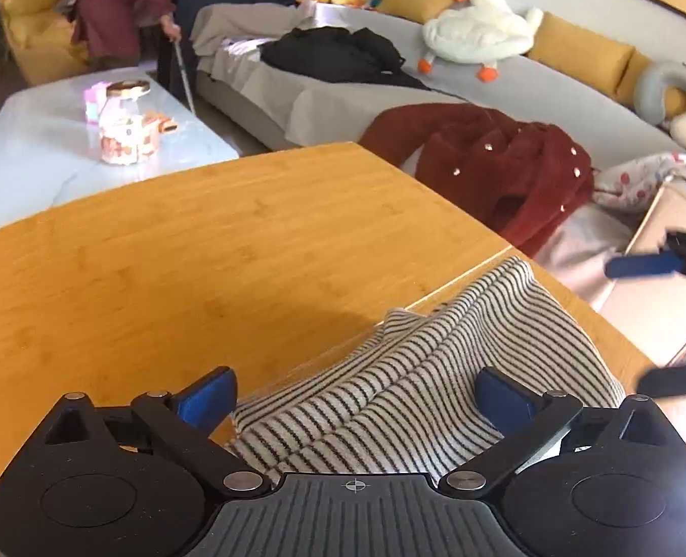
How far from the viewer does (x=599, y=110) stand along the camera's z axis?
1007 millimetres

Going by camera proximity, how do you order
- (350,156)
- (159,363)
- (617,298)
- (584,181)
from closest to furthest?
(159,363), (350,156), (617,298), (584,181)

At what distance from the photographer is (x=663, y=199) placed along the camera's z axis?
50.6 centimetres

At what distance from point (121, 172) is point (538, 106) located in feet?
4.383

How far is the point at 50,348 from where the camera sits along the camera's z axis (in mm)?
183

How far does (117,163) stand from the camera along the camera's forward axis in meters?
0.579

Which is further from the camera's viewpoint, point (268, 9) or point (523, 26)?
point (268, 9)

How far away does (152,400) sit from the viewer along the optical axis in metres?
0.088

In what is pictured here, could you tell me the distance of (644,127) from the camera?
0.882 meters

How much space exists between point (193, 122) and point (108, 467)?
34.55 inches

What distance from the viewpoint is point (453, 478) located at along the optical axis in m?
0.060

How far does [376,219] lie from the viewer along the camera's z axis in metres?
0.363

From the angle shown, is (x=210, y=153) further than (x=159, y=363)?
Yes

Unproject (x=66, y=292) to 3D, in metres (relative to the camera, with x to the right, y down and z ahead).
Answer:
(-0.196, 0.010, 0.217)

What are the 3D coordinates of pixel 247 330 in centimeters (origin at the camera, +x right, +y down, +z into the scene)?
(-6.0, 3.2, 23.2)

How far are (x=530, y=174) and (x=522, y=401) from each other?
2.293 ft

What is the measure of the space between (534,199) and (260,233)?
553 mm

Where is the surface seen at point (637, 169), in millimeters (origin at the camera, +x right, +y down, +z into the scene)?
(710, -269, 689)

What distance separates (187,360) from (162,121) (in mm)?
727

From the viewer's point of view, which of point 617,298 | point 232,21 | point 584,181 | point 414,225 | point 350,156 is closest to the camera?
point 414,225

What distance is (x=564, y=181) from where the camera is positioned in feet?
2.175

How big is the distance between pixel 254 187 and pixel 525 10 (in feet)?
5.336

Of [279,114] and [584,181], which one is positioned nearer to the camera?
[584,181]
